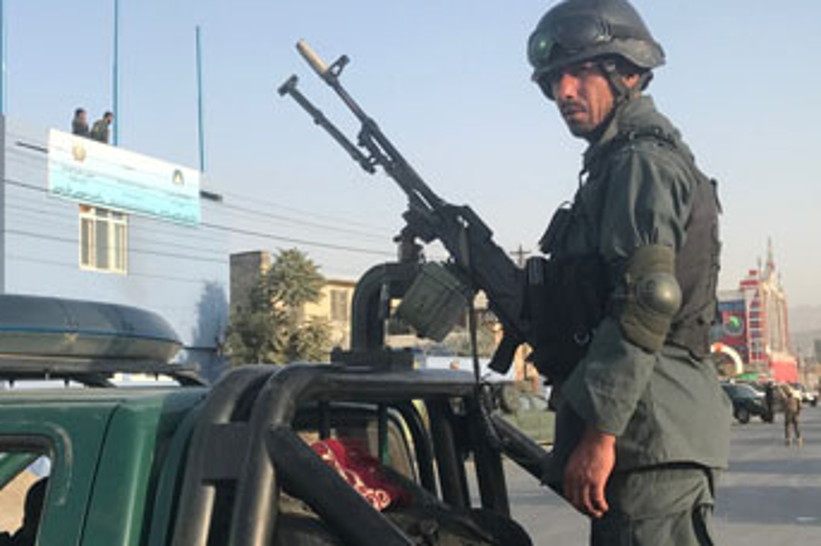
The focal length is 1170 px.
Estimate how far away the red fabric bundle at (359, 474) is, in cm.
274.6
